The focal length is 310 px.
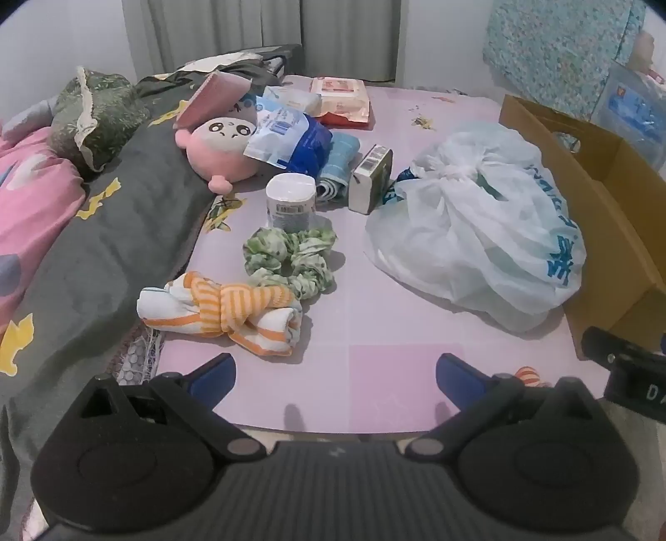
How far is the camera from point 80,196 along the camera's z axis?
31.1 cm

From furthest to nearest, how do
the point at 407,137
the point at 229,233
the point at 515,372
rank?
the point at 407,137 > the point at 229,233 > the point at 515,372

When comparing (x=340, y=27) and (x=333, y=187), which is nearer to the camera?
(x=333, y=187)

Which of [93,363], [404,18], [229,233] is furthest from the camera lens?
[404,18]

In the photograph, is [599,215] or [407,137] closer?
[599,215]

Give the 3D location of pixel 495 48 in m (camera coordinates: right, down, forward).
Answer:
(0.972, -1.428, 1.323)

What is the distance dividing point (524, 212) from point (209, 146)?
32.5 cm

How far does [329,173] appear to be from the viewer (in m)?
0.332

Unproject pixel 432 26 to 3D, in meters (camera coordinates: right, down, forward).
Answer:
(0.628, -1.691, 1.478)

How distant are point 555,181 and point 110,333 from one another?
0.469m

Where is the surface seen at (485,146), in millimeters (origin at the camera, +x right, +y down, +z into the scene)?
(148, -135, 266)

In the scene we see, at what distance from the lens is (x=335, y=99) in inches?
18.43

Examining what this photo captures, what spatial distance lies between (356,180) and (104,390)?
0.986 feet

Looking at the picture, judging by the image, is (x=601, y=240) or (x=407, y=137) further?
(x=407, y=137)

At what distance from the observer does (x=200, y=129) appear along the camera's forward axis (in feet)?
1.028

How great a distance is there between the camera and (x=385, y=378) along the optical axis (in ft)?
0.782

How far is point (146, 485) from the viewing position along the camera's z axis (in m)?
0.041

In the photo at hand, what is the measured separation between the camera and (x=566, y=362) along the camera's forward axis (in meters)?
0.237

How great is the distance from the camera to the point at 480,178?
25.3 centimetres

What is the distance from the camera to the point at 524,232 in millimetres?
210

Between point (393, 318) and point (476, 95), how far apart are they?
214.2cm

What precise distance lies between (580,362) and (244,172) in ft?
1.392

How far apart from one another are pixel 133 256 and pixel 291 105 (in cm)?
33.0
